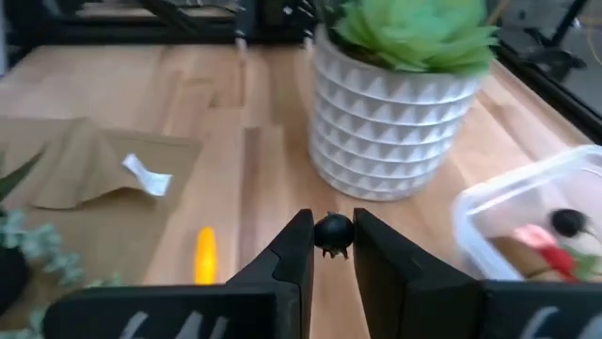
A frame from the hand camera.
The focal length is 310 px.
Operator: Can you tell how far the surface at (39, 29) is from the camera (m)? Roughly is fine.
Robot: I'd estimate 0.44 metres.
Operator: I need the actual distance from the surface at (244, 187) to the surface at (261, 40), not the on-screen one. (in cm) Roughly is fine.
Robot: Best guess: 30 centimetres.
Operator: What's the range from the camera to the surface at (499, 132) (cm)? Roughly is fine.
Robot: About 36 centimetres.
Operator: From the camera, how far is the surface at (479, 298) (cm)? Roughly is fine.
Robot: It's roughly 4 centimetres from the lens.
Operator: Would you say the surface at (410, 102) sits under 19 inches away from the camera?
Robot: Yes
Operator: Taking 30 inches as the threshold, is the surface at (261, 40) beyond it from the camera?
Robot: No
